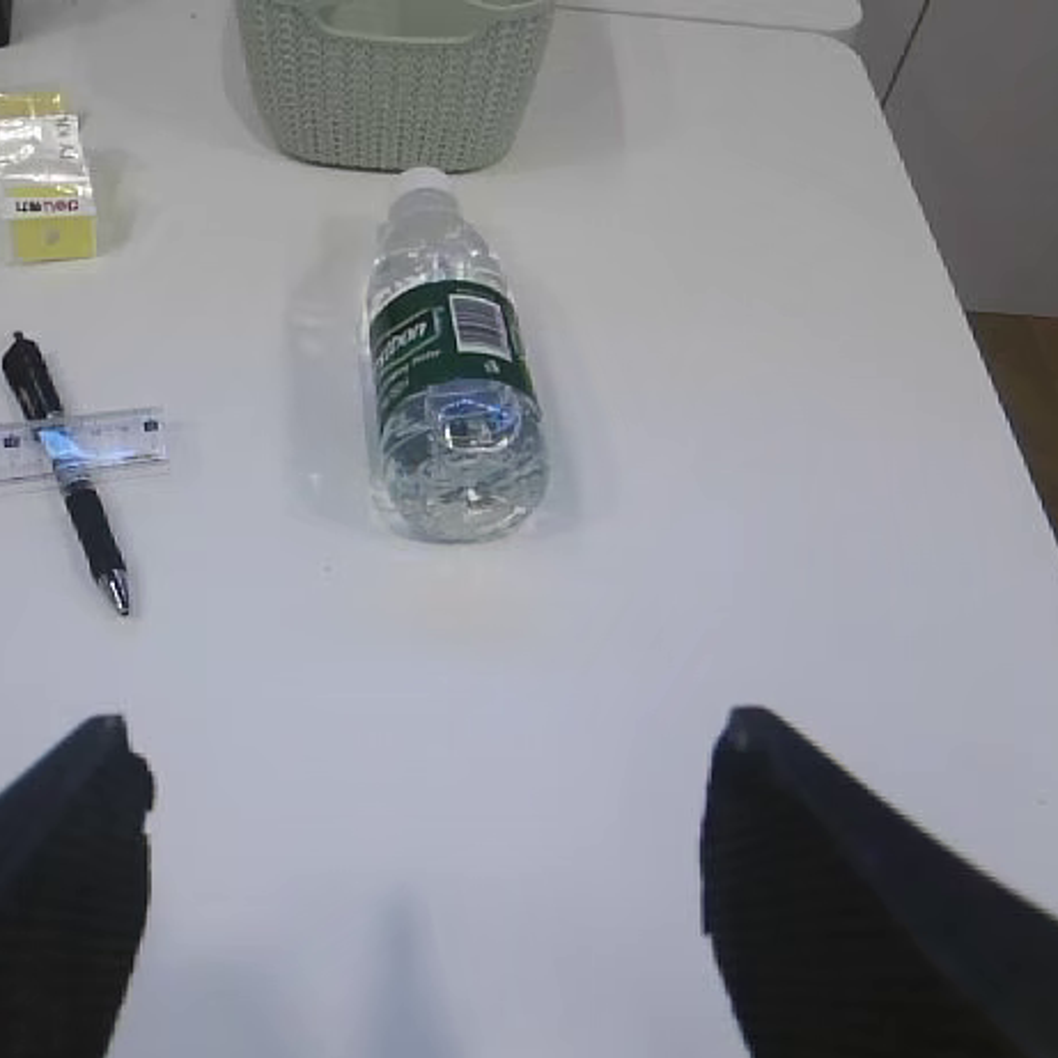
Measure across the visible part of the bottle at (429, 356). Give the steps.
Actual size: about 6.3 cm
Endpoints: (364, 362), (525, 349)
Apparent size = sqrt((525 - 364)^2 + (362 - 349)^2) = 162 px
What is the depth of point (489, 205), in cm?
55.0
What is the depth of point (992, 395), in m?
0.49
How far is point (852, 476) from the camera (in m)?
0.46
